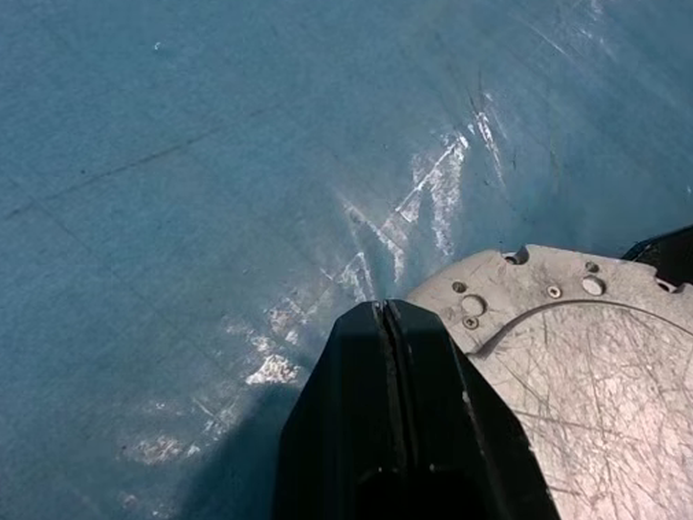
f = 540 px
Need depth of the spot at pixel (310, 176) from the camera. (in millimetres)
Roughly 143 millimetres.
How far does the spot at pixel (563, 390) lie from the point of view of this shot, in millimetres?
About 101 millimetres from the camera.
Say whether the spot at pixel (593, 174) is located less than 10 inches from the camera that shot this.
yes
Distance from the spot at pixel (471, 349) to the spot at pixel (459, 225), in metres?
approx 0.061 metres
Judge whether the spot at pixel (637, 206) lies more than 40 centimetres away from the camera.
no
